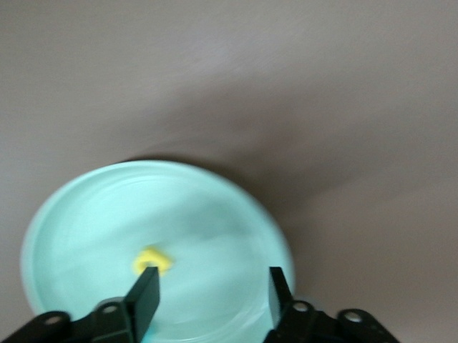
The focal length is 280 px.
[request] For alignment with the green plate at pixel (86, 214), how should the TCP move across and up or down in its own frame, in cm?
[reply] Left: 9.6 centimetres, up: 2.9 centimetres.
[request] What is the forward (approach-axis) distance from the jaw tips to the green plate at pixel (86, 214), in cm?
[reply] About 4.0 centimetres.
